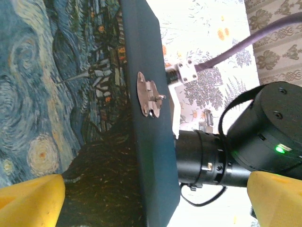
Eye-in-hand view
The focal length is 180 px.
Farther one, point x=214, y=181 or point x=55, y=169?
point x=214, y=181
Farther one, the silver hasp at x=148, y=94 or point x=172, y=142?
point x=172, y=142
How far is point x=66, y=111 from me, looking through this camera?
3.9 in
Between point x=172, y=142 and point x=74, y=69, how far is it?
3.5 in
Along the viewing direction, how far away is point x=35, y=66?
4.2 in
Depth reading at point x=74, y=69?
3.9 in
